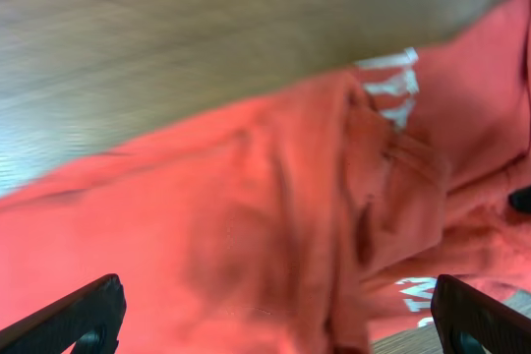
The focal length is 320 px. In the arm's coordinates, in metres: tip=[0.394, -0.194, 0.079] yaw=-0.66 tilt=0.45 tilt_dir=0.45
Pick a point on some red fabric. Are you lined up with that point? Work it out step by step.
Red fabric: at (278, 217)
Spot straight below the gripper: (246, 229)
Gap right in the image ~ 0.018 m
Gap up in the image ~ 0.006 m
Image right, in the arm's axes = (cos(yaw), sin(yaw)) = (cos(-0.66), sin(-0.66)) = (0.790, -0.613)
Image up, in the arm's axes = (-sin(yaw), cos(yaw)) = (0.613, 0.790)
Move = gap right * image right + gap up * image up = 0.018 * (0.790, -0.613) + 0.006 * (0.613, 0.790) = (0.018, -0.006) m
Target = tip + move = (0.394, -0.194) + (0.018, -0.006) = (0.412, -0.200) m
Length of the move = sqrt(0.018**2 + (-0.006)**2) = 0.019 m
Lined up (within 0.02 m)? 0.019 < 0.02, so yes
